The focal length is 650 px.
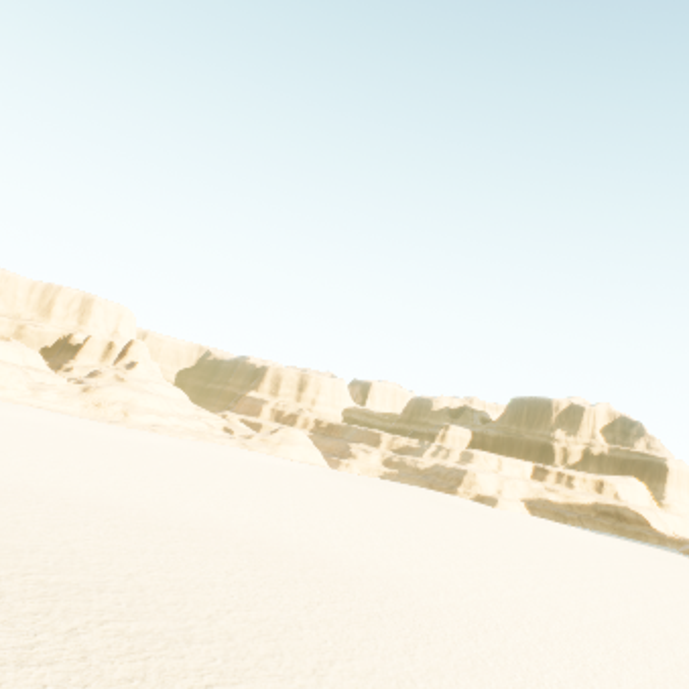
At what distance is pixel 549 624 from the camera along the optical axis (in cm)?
2400

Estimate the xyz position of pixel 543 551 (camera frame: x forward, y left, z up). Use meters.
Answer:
(50.62, -16.22, -16.98)

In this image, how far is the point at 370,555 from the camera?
1227 inches

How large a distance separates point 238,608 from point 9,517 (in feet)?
33.9

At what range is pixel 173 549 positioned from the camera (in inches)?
927

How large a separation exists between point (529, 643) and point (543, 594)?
35.8 feet

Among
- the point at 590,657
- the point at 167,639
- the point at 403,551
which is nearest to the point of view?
the point at 167,639

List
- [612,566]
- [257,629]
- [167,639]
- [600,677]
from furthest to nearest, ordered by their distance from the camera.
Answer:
[612,566], [600,677], [257,629], [167,639]

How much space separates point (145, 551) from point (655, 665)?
1791 cm

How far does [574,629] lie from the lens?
79.3 feet

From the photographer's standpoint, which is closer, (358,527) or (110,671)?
(110,671)

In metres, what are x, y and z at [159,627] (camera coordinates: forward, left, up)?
(15.15, 4.25, -6.66)

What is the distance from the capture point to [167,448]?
243 ft

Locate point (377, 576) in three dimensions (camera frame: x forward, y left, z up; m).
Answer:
(26.47, -1.43, -9.75)

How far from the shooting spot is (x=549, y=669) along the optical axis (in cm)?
1803

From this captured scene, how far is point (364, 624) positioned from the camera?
18792 mm

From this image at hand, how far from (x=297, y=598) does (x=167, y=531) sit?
856cm

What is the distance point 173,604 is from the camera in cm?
1707

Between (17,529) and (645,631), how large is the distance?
25070 millimetres

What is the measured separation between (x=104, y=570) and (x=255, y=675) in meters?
7.63

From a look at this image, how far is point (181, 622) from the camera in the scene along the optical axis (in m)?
15.7

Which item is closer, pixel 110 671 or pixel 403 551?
pixel 110 671

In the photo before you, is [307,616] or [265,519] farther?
[265,519]
